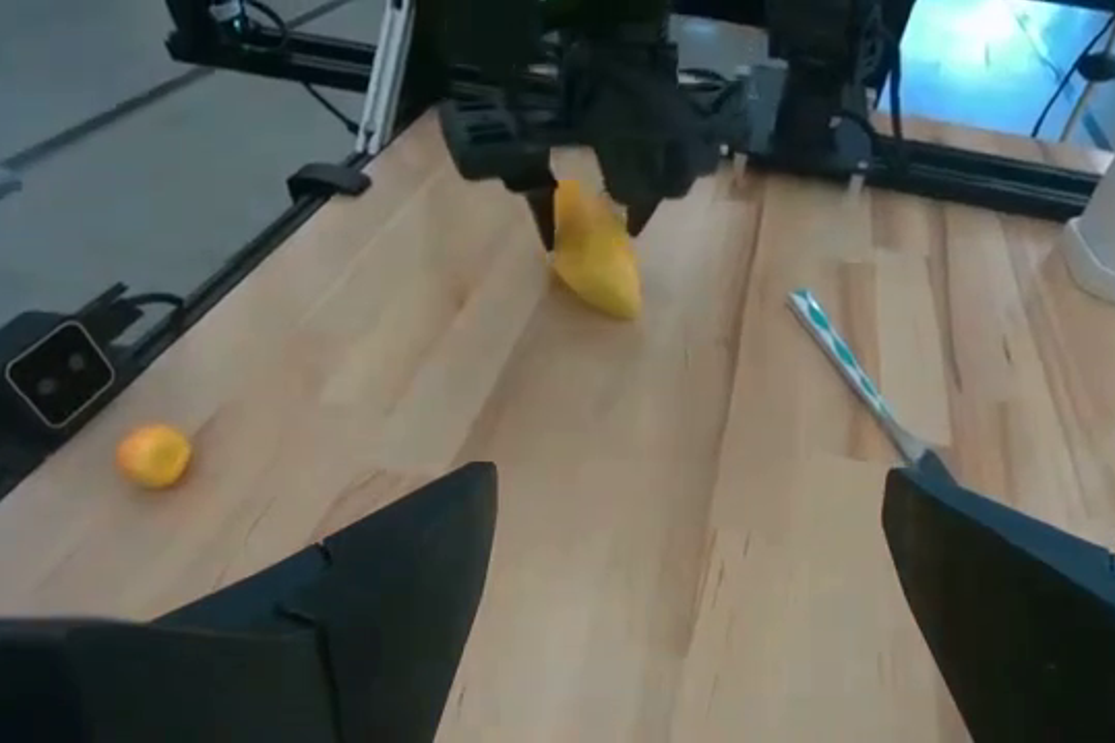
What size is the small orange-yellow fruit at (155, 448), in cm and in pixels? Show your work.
Real span: about 3.0 cm
Edge pixels: (138, 483), (167, 426)
Apparent span = sqrt((167 - 138)^2 + (483 - 426)^2) = 64 px
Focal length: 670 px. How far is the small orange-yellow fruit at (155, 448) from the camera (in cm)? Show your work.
Distance = focal length * real span / apparent span = 670 * 3.0 / 64 = 31.4 cm
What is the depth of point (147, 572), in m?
0.30
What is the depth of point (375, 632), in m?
0.07
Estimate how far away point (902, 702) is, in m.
0.29
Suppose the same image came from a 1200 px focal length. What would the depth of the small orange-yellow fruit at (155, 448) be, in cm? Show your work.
Distance = focal length * real span / apparent span = 1200 * 3.0 / 64 = 56.2 cm
